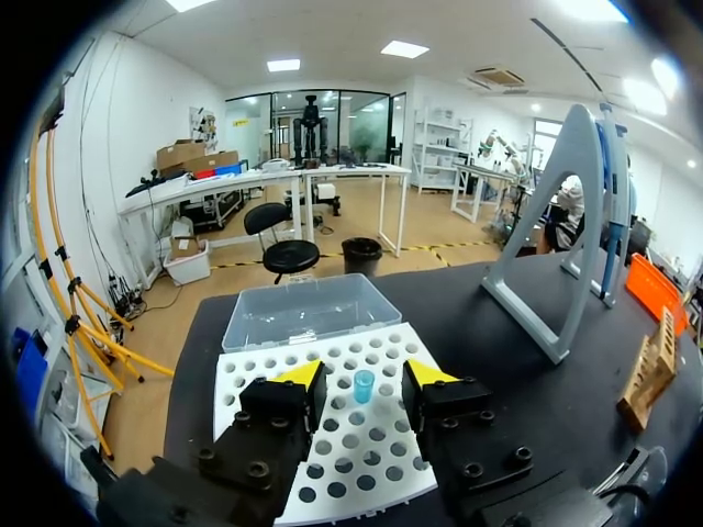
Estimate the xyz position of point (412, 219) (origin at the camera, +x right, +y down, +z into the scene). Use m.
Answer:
(0.625, -0.711, 2.868)

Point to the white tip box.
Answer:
[254, 374]

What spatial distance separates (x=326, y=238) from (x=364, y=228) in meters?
0.47

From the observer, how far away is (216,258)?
72.82 inches

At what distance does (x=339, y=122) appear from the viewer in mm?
4617

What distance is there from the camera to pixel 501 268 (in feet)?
0.92

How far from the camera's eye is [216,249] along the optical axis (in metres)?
1.99

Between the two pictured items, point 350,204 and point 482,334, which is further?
point 350,204

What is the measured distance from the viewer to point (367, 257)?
144.4cm

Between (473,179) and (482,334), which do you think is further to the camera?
(473,179)

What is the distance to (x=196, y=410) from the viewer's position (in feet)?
0.44

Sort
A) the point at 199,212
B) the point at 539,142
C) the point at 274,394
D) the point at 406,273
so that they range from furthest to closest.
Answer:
the point at 539,142, the point at 199,212, the point at 406,273, the point at 274,394

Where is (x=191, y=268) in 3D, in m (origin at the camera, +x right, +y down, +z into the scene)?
(-1.333, -0.050, 1.456)

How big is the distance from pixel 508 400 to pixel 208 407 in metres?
0.26

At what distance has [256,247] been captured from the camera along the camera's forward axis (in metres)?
2.04

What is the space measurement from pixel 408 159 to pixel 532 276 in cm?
474.7

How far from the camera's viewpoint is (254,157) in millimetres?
4462

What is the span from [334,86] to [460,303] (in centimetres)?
576.2
